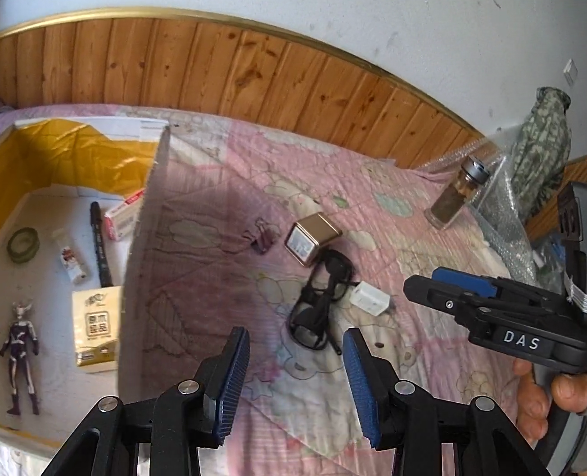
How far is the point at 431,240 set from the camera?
52.6 centimetres

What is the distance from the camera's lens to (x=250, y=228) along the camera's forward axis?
0.364m

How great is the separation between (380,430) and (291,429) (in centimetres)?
18.9

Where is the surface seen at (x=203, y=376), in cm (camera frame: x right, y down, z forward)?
(-3.1, 4.6, 8.1)

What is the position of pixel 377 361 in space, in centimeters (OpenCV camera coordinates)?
(3.0, 4.3, 8.8)

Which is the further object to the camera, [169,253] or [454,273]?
[169,253]

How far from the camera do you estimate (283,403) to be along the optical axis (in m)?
0.222

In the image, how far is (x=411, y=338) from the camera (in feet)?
1.077

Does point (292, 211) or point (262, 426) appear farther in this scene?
point (292, 211)

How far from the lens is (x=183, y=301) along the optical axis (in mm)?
259

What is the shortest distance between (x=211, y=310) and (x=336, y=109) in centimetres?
53.1

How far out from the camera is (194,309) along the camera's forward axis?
258 mm

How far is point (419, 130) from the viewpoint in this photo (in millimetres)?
661

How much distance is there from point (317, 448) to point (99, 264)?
0.279 meters

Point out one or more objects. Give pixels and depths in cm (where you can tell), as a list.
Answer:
- box [149, 216]
- tape roll [24, 245]
- jar [457, 192]: 53.4 cm
- tin [311, 238]: 32.7 cm
- tissue pack [97, 327]: 18.2 cm
- glasses [320, 301]

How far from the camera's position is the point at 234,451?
176mm

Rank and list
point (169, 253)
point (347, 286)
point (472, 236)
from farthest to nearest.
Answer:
point (472, 236) > point (347, 286) > point (169, 253)

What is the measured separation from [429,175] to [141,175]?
759 mm
